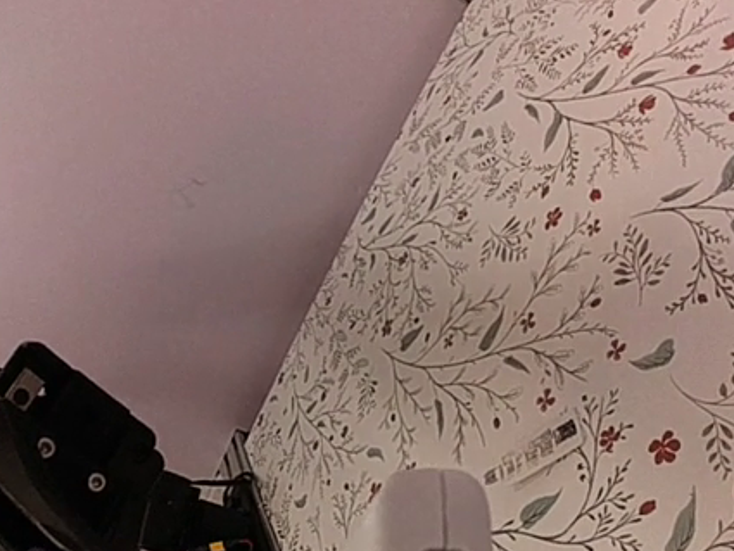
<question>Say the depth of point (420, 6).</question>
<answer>80.3 cm</answer>
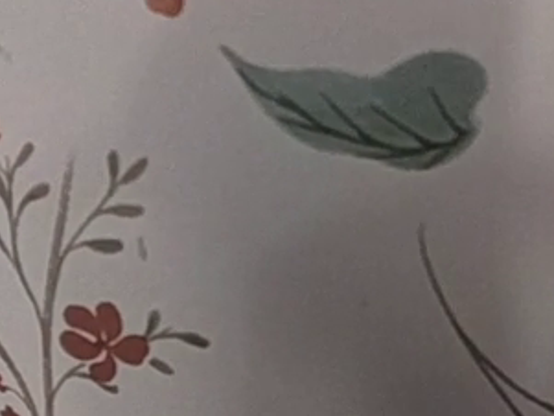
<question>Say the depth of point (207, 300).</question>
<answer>7.8 cm</answer>
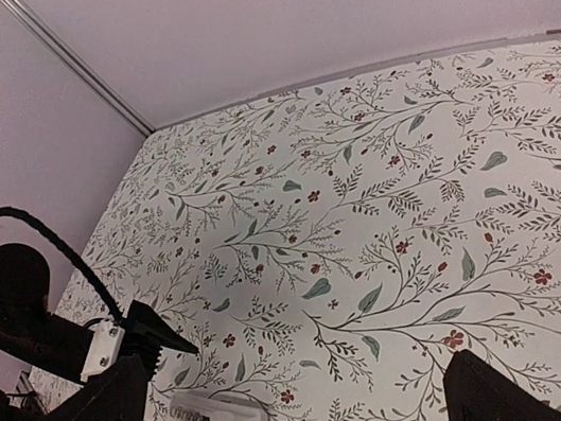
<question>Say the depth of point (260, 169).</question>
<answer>54.0 cm</answer>
